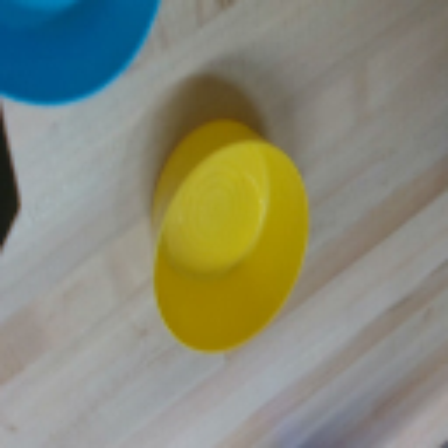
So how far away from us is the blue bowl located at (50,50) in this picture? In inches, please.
8.7 in
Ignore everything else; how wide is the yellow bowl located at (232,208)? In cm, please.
10.6 cm
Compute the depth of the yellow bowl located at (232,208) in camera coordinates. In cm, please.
31.8 cm
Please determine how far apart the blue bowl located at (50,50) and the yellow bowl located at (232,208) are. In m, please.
0.147 m
